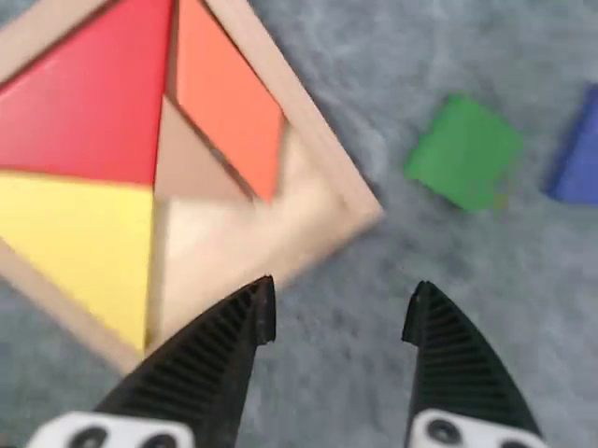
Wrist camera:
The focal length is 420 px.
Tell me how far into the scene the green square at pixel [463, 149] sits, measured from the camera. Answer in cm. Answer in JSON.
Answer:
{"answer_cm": 16.2}
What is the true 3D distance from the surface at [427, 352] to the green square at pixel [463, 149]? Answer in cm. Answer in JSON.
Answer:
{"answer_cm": 9.4}
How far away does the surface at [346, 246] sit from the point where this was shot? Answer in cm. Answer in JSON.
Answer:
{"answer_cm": 17.8}
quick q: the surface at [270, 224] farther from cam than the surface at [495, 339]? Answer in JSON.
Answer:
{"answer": false}
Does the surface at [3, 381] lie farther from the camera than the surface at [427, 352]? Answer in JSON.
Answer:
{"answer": true}
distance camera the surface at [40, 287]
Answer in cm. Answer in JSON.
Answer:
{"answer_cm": 14.9}
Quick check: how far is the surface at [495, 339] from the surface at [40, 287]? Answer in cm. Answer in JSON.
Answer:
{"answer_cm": 20.2}
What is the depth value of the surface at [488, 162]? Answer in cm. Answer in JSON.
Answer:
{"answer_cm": 16.6}
